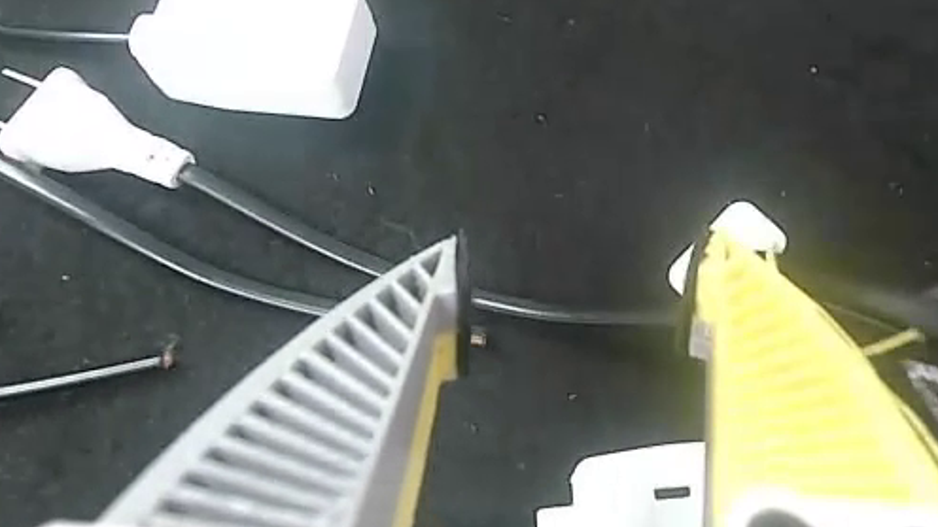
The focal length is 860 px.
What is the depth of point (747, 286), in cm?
10.6
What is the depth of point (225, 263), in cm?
19.1
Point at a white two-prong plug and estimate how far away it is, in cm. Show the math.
Location: (67, 127)
Edge pixels: (59, 170), (109, 99)
Apparent span = √((109 - 59)² + (170 - 99)²) = 87 px
Physical span ≈ 1.9 cm
Distance = focal length · physical span / apparent span = 860 · 1.9 / 87 = 18.8 cm
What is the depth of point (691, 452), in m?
0.161
